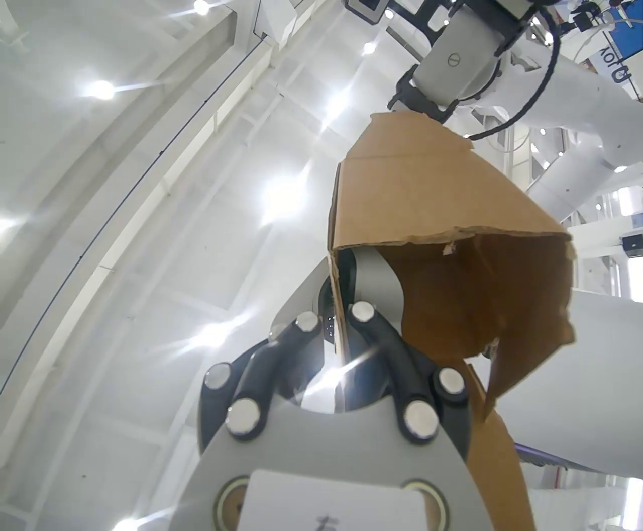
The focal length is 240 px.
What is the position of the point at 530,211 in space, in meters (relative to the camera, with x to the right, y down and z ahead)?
(0.074, -0.015, 0.086)

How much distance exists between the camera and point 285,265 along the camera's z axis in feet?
13.285

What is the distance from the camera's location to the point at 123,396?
9.984 feet

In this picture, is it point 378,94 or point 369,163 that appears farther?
point 378,94

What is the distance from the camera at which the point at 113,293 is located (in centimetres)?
319.9

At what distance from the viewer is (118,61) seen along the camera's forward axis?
9.548ft

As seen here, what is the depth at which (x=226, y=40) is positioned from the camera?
412.3 centimetres

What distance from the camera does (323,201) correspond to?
4.274 meters

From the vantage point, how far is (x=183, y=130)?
3.651 m

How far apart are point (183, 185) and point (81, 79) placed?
68.92 inches

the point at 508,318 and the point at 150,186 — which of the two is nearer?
the point at 508,318

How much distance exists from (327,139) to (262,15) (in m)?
2.336

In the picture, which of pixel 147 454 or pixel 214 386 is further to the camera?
pixel 147 454

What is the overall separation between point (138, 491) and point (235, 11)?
299.67 inches

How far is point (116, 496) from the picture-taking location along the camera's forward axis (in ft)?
9.118

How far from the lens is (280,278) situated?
157.99 inches

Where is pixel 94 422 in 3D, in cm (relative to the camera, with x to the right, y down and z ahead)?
(-308.4, 223.7, 284.3)

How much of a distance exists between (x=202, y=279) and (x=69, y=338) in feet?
5.881

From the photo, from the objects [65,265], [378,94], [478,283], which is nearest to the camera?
[478,283]

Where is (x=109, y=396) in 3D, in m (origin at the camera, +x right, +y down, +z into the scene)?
(-2.920, 1.927, 2.968)

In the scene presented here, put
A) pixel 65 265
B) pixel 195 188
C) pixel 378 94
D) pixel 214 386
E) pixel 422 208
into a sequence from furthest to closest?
pixel 378 94 > pixel 195 188 > pixel 65 265 > pixel 422 208 > pixel 214 386

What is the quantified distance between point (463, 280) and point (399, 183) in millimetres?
102
